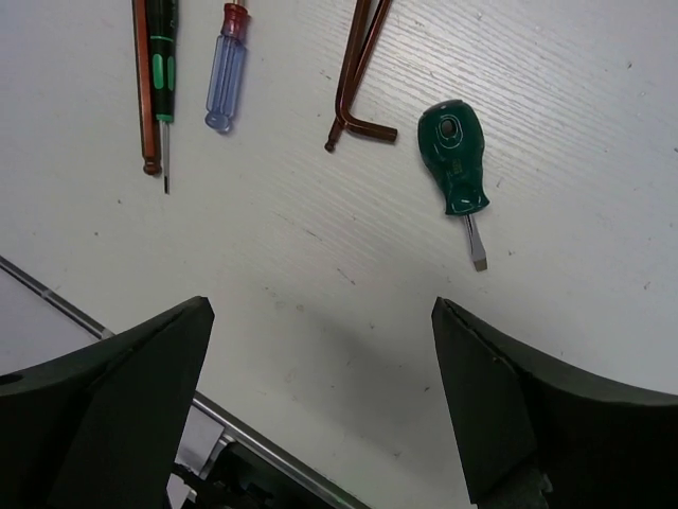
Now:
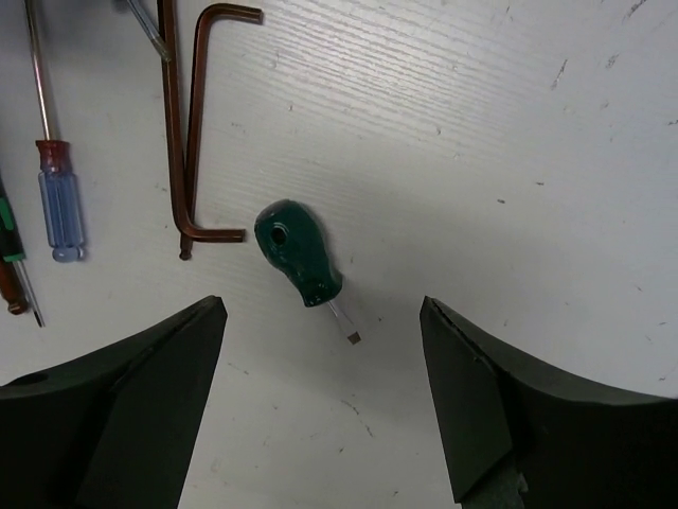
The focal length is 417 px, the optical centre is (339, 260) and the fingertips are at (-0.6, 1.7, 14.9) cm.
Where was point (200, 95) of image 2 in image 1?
out of view
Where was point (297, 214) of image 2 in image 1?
[466, 116]
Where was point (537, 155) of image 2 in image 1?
out of view
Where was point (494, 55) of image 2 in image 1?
out of view
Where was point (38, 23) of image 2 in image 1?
out of view
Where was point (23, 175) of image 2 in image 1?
[195, 44]
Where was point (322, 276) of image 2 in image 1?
[475, 184]
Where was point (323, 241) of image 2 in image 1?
[483, 152]
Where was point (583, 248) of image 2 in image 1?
out of view
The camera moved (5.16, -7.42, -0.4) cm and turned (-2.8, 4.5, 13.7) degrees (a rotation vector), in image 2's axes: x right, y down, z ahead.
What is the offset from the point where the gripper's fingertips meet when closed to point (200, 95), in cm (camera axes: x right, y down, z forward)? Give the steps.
Same point in image 1: out of view, so can't triangulate
Estimated depth: about 22.8 cm
Right of the camera = (x - centre x) * depth / focal length = (200 - 339) * 22.8 / 417 = -7.6 cm
Down from the camera = (y - centre y) * depth / focal length = (95 - 260) * 22.8 / 417 = -9.0 cm
Offset = (right, down, depth) - fingertips = (-7.6, -9.0, 22.8) - (-0.6, 1.7, 14.9) = (-7.0, -10.7, 7.9) cm
Would the fingertips close on that exact spot? no
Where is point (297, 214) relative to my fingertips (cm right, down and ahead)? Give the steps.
Same point in image 1: (466, 116)
Lens distortion: small
With the camera's turn undone = (466, 116) rotated by (2.8, -4.5, -13.7) degrees = (394, 73)
Parallax in y = 73 - 214 = -141 px
Pixels from centre = 73 - 260 = -187 px
Depth = (focal length * move down - pixels from centre * move ahead) / parallax = (417 * (-7.42) - (-187) * (-0.4)) / (-141) = (-3094.14 - 74.8) / (-141) = -3168.94 / (-141) = 22.5 cm
Right of the camera = (x - centre x) * depth / focal length = (297 - 339) * 22.5 / 417 = -2.3 cm
Down from the camera = (y - centre y) * depth / focal length = (214 - 260) * 22.5 / 417 = -2.5 cm
Offset = (right, down, depth) - fingertips = (-2.3, -2.5, 22.5) - (-0.6, 1.7, 14.9) = (-1.7, -4.2, 7.6) cm
Would the fingertips close on that exact spot? no
